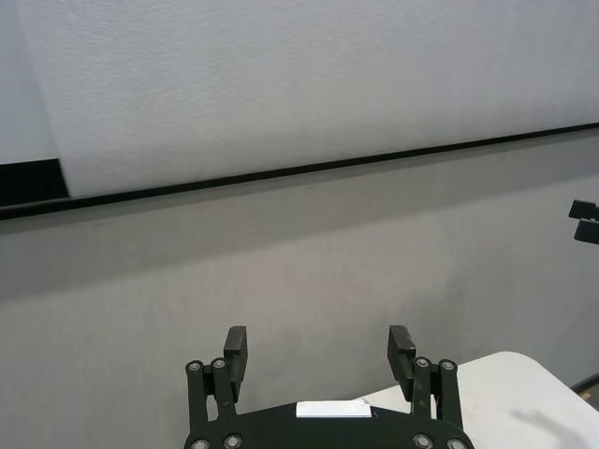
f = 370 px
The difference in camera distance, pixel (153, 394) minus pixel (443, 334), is -33.3 cm.
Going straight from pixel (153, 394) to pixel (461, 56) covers 73.2 cm.
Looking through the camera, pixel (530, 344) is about 108.9 cm away.
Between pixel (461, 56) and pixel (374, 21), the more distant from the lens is pixel (461, 56).
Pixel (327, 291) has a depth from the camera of 66.8 cm.
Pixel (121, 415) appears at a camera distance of 55.1 cm.
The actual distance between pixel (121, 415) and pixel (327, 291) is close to 38.2 cm.
